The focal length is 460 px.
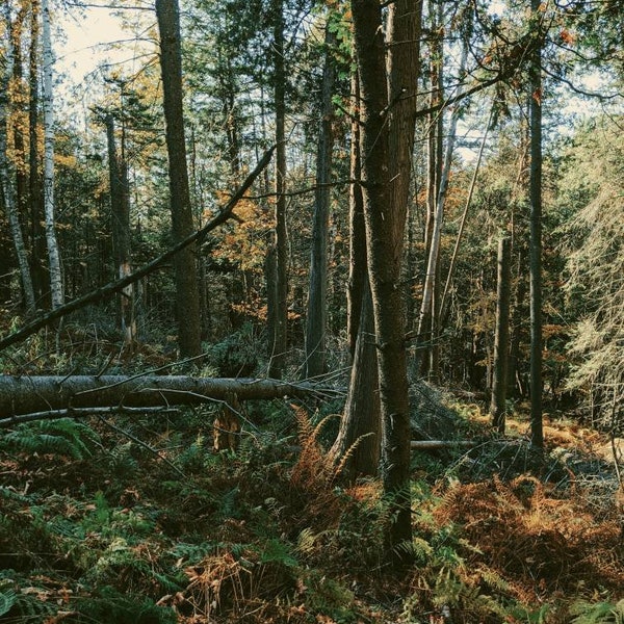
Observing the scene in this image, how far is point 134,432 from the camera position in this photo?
19.4 ft

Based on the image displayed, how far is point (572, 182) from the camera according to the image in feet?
41.8

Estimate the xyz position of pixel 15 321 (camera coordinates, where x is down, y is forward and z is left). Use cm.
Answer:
(18, 838, 539)

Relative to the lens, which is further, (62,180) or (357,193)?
(62,180)

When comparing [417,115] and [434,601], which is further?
[417,115]

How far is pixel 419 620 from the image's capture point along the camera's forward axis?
299cm

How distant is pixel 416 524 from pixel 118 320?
45.9 ft

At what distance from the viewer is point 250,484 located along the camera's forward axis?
4449 millimetres

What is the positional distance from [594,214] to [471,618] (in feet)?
35.5

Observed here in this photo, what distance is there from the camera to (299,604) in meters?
2.80

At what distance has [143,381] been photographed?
188 inches

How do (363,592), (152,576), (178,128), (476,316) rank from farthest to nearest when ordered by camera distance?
(476,316) > (178,128) > (363,592) > (152,576)

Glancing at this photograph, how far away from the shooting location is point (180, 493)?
4.03 metres

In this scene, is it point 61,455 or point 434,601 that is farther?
point 61,455

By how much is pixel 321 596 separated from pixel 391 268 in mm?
2063

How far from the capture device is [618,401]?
9.84 m

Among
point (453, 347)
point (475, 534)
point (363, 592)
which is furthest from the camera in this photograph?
point (453, 347)

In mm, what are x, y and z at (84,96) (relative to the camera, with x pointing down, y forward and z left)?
(-4646, 9930, 4893)

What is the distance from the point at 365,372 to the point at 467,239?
16616 mm

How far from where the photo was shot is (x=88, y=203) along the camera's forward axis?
2561cm

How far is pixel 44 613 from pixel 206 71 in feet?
48.7

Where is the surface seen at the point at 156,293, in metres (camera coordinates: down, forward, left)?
(-1.18, 29.88, 10.07)

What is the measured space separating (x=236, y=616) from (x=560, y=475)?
6.64 m
